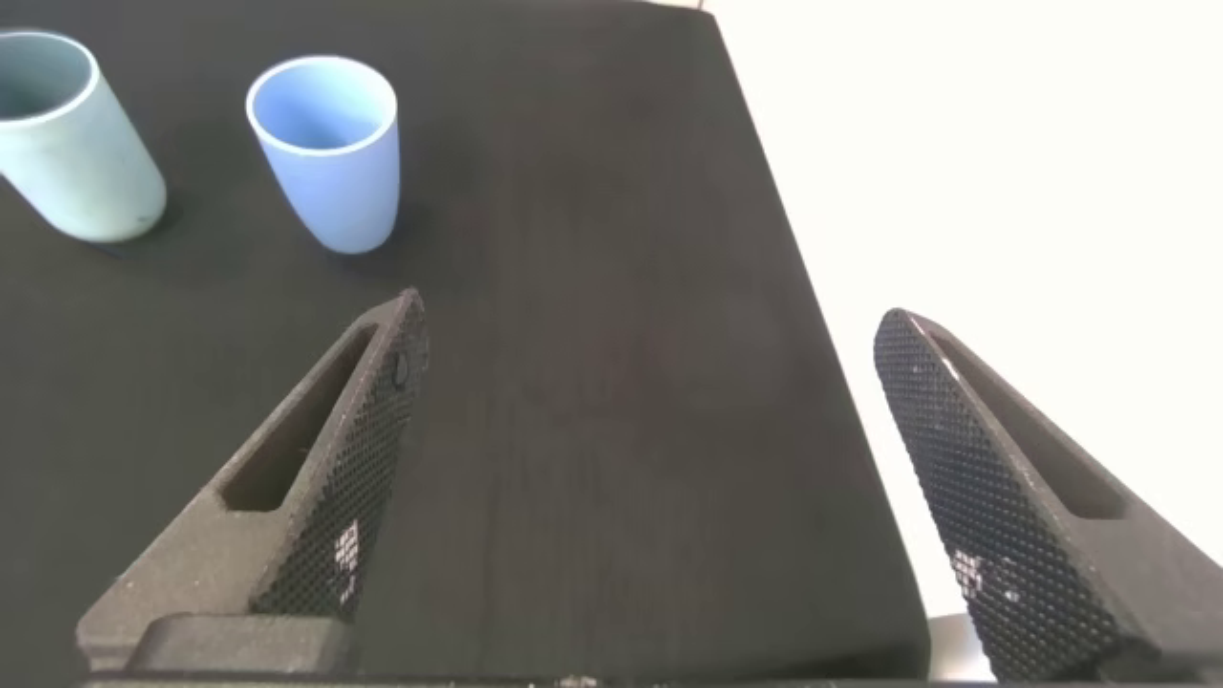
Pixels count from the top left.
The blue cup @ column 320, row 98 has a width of 73 millimetres.
